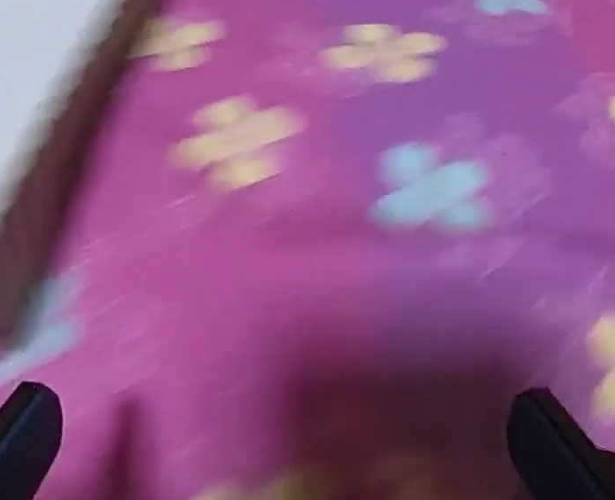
(1) Tell me the distance between pixel (217, 426) and pixel (205, 205). Answer in inches.
Solution: 2.8 in
(2) Tell me the distance between pixel (285, 285) and pixel (358, 349). Answer in inches.
Solution: 1.1 in
(3) Tell me the distance between pixel (475, 269) and pixel (33, 298). Answer in inches.
Solution: 5.5 in
(4) As seen in the photo, which lies farther from the camera: pixel (205, 205) or pixel (358, 349)?
Solution: Pixel (205, 205)
